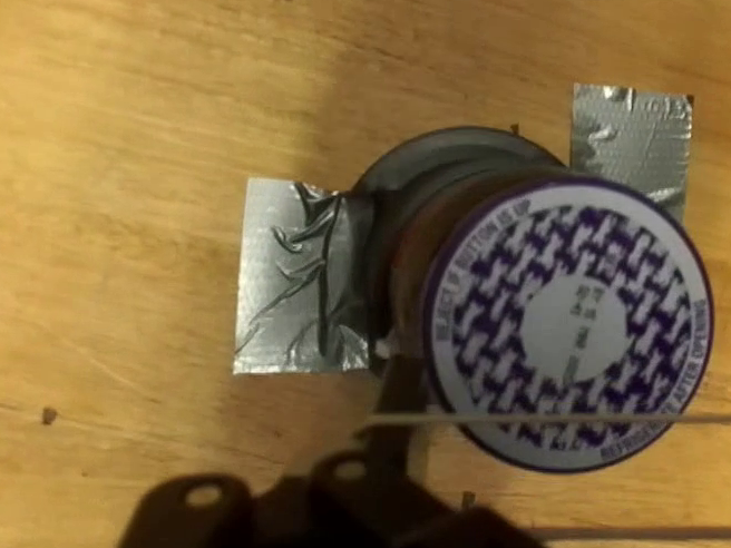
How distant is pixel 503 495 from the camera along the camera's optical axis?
31.4 cm

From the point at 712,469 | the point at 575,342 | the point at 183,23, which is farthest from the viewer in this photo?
the point at 712,469

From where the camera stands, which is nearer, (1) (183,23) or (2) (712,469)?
(1) (183,23)

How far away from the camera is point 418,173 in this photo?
28.8cm

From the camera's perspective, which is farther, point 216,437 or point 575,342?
point 216,437

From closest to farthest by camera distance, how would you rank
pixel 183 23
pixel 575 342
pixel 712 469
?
1. pixel 575 342
2. pixel 183 23
3. pixel 712 469

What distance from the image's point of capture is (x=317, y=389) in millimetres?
306

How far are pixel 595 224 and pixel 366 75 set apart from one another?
6.10 inches

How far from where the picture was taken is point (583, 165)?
301 mm

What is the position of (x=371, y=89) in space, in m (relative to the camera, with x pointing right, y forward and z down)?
(0.003, 0.295, -0.066)

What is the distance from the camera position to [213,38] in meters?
0.29

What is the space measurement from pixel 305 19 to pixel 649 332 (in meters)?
0.18

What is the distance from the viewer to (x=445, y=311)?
0.518 ft

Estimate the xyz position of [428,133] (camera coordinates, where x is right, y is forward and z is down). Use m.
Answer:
(0.023, 0.296, -0.051)

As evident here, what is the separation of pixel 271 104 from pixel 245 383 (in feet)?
0.33

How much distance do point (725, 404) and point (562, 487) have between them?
7.5cm

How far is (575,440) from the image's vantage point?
16.6cm

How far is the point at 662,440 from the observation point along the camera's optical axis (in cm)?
31.5

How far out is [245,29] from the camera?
0.955 feet

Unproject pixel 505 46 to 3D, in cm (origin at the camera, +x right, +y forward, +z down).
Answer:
(5.1, 29.5, -8.4)

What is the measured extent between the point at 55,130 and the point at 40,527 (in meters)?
0.14

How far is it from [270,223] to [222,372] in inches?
2.21

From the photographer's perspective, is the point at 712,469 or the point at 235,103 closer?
the point at 235,103
